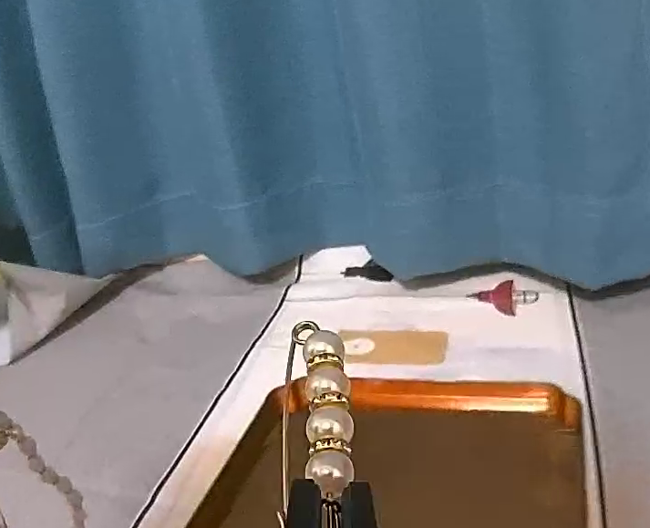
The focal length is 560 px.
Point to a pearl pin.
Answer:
(329,417)

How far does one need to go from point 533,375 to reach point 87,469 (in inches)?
15.36

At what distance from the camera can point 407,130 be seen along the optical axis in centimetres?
53.3

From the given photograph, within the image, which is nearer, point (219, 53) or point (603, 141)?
point (603, 141)

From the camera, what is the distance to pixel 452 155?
0.540m

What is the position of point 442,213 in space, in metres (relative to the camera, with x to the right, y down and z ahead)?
(0.119, -0.053, 0.563)

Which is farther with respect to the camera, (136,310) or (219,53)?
(136,310)

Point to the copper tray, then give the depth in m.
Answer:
(507, 425), 0.396 m

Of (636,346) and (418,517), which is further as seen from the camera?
(636,346)

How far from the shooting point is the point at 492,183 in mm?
545

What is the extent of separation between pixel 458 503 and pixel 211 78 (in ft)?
1.594

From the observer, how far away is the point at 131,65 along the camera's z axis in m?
0.656

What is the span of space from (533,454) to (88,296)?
59.4cm

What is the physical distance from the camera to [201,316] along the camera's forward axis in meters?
0.647

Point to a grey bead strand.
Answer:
(33,516)

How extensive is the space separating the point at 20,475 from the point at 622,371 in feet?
1.769

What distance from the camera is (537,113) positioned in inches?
19.33

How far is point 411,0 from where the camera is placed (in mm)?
482

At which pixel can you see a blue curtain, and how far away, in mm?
(325, 5), 556 mm

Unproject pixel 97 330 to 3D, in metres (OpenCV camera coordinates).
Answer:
(-0.289, 0.078, 0.669)

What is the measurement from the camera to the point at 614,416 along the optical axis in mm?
376
